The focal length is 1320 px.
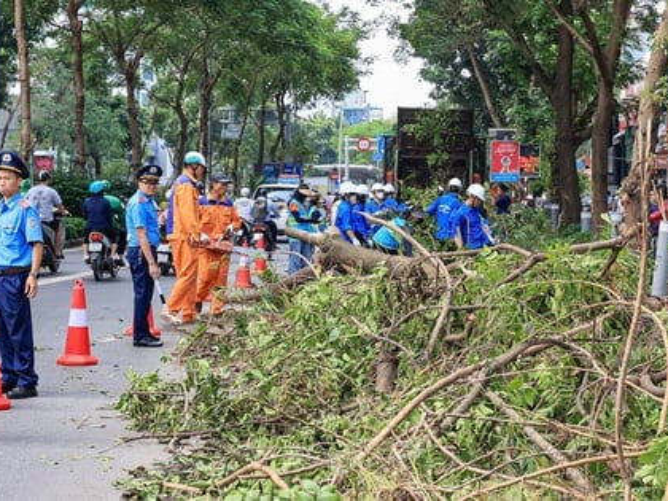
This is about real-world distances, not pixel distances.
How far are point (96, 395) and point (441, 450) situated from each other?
4.32 metres

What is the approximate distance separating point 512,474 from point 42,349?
7229 mm

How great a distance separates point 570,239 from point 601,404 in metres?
13.1

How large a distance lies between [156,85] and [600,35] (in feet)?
134

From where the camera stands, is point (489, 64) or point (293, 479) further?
point (489, 64)

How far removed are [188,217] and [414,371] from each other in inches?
224

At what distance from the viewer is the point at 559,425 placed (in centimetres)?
572

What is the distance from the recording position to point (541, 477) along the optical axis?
5.56m

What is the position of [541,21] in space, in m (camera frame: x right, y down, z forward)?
(3.52, -3.89, 22.53)

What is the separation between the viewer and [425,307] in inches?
316

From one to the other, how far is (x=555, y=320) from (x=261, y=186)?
100 feet

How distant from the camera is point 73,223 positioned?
3424 cm

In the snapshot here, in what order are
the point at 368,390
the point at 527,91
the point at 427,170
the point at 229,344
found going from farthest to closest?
1. the point at 527,91
2. the point at 427,170
3. the point at 229,344
4. the point at 368,390

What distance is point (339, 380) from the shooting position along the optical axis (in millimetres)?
7977

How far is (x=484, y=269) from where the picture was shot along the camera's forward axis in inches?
334

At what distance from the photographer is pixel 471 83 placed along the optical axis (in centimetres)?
4719

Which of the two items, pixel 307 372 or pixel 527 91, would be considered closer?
pixel 307 372

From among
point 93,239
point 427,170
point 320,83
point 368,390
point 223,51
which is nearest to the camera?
point 368,390

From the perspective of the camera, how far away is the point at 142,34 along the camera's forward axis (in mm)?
42214

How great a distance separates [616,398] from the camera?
5.65 m

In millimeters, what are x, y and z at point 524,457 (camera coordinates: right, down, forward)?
(799, 870, 5578)

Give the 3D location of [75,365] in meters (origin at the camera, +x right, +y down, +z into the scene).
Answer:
(-2.17, 0.96, 11.00)
